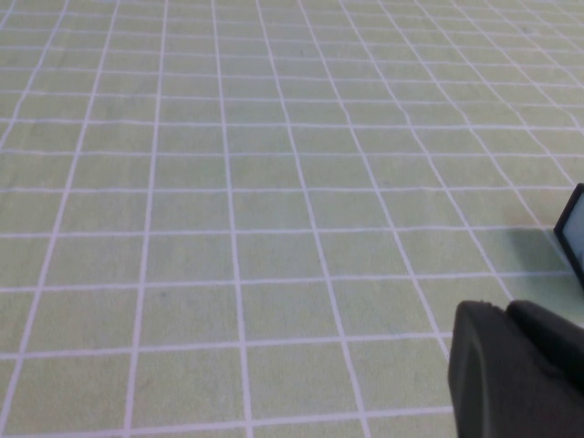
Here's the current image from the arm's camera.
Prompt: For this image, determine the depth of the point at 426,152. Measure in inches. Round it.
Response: 16

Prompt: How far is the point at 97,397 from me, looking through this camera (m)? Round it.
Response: 0.23

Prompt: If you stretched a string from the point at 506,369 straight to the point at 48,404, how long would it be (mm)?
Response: 203

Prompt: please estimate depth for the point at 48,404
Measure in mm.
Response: 228

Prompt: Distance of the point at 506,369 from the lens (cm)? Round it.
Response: 8

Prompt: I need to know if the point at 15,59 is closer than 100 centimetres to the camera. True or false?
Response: True

